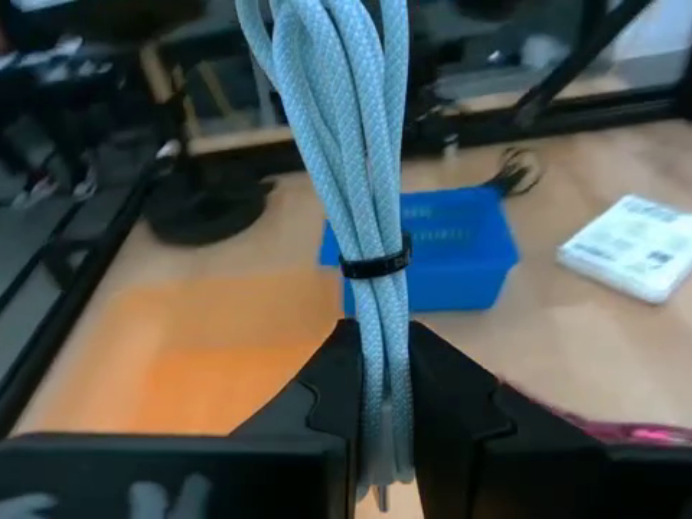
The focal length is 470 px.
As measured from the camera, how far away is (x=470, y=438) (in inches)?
2.51

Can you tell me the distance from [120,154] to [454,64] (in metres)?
2.737

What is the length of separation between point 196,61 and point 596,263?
30.79 inches

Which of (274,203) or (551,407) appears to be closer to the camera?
(551,407)

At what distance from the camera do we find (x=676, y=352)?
33.8 centimetres

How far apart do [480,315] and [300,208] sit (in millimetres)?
265

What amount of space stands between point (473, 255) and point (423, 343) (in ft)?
1.198

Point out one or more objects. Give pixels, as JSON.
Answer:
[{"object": "grey-blue bundled cable", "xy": [356, 172]}]

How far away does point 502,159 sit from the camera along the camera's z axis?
59.7 cm

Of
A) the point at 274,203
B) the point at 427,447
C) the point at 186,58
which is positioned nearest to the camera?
the point at 427,447

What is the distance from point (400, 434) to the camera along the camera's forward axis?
89 millimetres

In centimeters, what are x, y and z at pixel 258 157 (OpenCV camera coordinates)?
(-12.5, -14.5, 66.2)

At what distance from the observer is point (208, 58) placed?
87.1 cm

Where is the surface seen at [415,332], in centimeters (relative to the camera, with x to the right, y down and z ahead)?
(1.5, 1.5, 9.9)

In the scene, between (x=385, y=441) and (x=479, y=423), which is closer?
(x=479, y=423)

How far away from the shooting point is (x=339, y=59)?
0.074 meters

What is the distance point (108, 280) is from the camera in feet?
1.617

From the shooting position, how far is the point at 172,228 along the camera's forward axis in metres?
0.518
